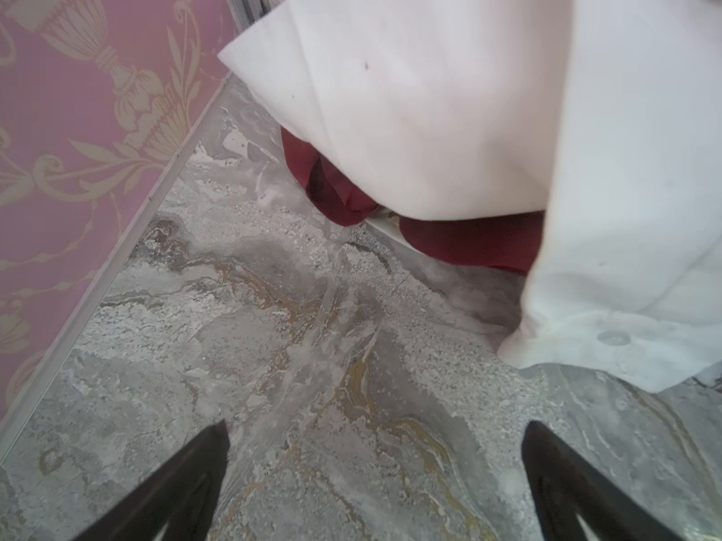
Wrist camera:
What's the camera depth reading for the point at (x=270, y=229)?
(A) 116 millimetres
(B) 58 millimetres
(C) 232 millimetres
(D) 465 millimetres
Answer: (C)
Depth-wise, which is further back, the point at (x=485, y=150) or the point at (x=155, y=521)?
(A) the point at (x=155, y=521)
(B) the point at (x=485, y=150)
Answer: (B)
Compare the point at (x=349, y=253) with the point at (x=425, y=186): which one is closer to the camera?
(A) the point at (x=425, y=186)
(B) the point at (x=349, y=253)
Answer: (A)
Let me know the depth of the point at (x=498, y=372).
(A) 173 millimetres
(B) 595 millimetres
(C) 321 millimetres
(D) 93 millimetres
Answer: (A)
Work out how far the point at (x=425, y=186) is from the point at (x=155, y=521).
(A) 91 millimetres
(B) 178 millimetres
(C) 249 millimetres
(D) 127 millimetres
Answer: (D)
